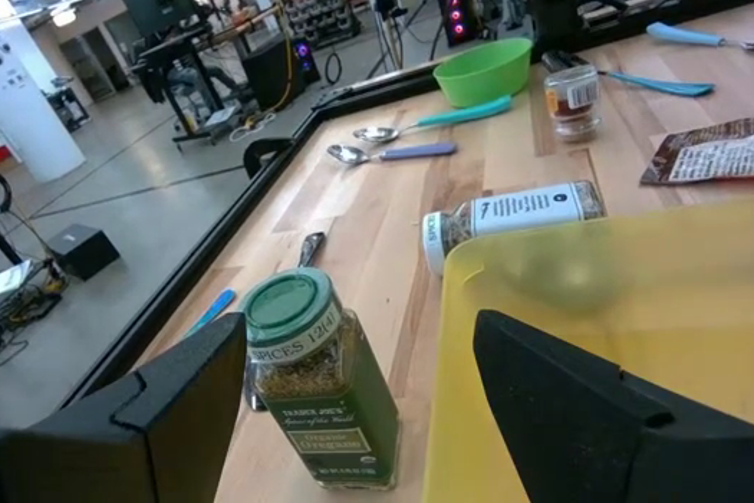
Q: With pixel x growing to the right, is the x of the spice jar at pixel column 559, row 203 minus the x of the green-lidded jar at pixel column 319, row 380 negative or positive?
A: positive
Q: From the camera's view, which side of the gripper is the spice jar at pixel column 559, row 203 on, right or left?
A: right
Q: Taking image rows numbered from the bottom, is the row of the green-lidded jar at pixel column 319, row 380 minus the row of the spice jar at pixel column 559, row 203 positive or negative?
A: negative
